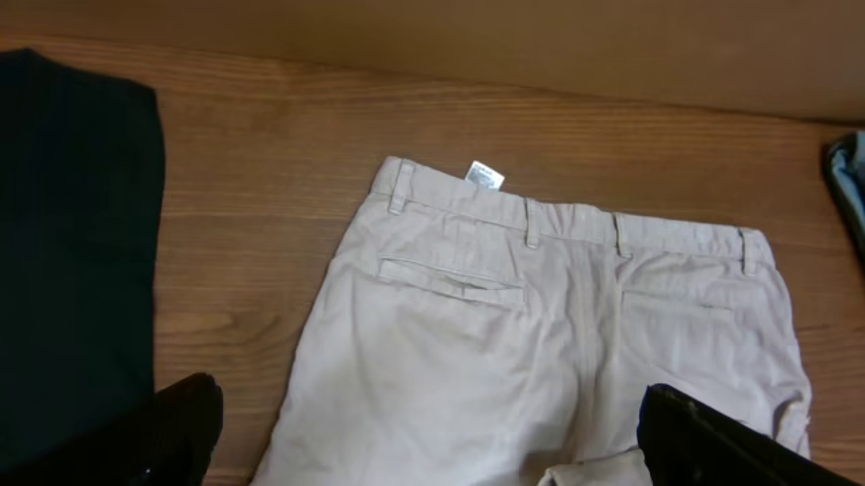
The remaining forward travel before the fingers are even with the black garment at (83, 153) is 11.6 inches.
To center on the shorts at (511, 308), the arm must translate right.
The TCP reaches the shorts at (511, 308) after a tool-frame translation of 3.0 inches to the right, 6.8 inches down and 11.3 inches forward.
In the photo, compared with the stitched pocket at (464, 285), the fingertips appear lower.
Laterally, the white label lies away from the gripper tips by 1.9 inches to the right.
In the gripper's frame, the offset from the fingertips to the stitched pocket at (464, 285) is 1.1 inches to the right, 5.9 inches down and 11.6 inches forward.
